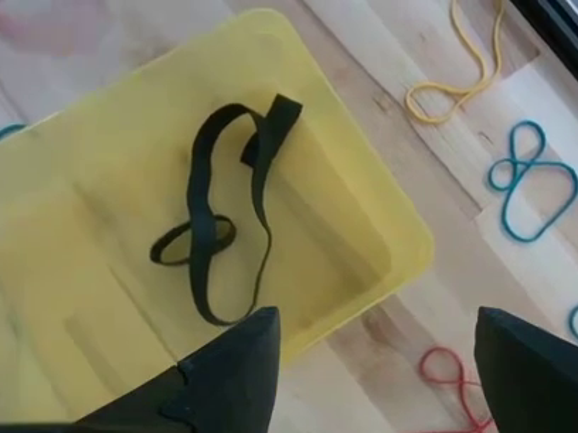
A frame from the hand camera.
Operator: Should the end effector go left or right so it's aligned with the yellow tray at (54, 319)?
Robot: left
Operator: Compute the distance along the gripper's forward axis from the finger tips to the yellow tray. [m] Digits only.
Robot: 0.167
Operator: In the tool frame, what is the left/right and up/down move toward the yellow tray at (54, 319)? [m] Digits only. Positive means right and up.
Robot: [-0.198, -0.088]
